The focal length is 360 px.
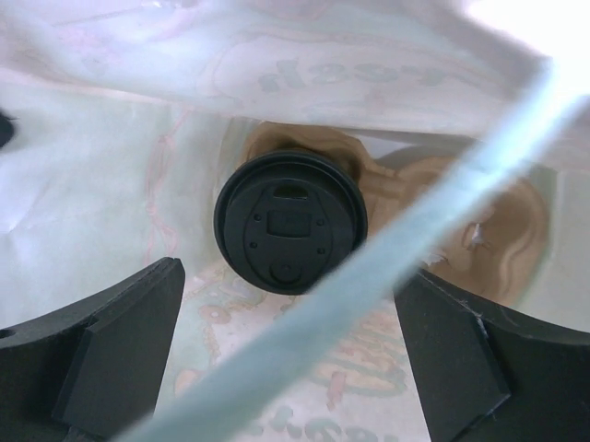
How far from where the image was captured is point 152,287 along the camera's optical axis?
0.116m

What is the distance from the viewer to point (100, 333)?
84 mm

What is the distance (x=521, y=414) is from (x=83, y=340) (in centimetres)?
9.1

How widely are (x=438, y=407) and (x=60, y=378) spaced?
0.098 meters

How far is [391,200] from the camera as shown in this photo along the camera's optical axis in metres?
0.248

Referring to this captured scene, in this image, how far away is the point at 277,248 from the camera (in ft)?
0.656

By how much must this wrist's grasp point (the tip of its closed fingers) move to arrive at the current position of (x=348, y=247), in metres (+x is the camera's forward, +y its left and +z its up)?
(0.047, -0.031, 0.005)

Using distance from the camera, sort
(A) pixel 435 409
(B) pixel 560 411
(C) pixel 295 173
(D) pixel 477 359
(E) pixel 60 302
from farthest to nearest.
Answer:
(E) pixel 60 302, (C) pixel 295 173, (A) pixel 435 409, (D) pixel 477 359, (B) pixel 560 411

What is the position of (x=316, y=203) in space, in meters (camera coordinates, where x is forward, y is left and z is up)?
(0.189, -0.011, 0.010)

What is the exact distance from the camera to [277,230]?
19.8 cm

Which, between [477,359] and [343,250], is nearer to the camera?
[477,359]

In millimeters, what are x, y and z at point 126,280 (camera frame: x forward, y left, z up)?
(116, 55, -19)

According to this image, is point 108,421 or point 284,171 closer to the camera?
point 108,421

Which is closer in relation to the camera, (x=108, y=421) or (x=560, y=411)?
(x=560, y=411)

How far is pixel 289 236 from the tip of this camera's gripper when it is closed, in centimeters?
4.9

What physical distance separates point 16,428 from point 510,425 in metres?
0.094

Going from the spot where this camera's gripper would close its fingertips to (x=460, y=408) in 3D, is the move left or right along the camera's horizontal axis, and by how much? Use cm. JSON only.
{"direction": "right", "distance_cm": 4.6}

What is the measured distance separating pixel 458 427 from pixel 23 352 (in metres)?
0.099

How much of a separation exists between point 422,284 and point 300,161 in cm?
10.5

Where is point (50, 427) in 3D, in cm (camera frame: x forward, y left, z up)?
(7.1, 4.9, -4.0)

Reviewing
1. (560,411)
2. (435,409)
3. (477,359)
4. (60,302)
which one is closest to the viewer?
(560,411)

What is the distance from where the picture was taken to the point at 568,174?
24.2 cm

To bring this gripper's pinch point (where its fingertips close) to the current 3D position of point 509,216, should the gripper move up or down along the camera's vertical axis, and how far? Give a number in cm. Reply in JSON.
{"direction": "up", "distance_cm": 2.3}

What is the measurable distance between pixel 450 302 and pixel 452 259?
199 millimetres

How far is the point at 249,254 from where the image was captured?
0.205 metres

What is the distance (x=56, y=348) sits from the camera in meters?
0.070

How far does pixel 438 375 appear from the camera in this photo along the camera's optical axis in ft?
0.345
